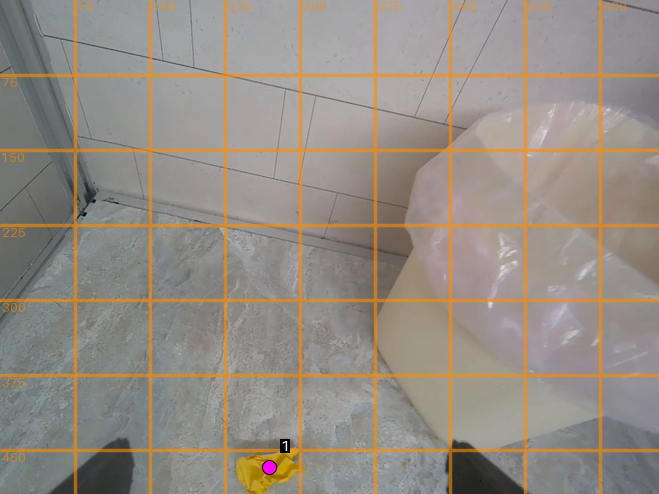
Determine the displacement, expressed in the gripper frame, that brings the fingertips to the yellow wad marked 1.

14 mm to the left, 211 mm down and 140 mm forward, gripper frame.

